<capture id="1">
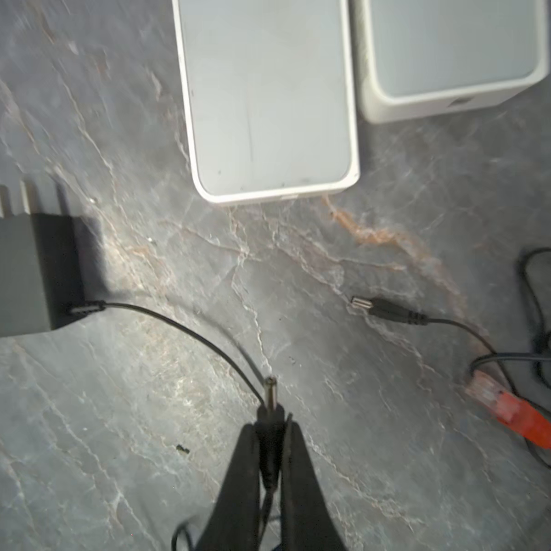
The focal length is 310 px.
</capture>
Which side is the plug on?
Left
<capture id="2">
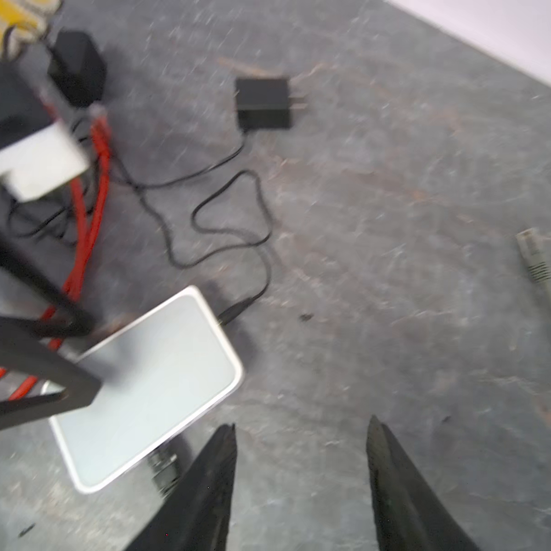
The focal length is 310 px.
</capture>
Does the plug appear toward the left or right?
Left
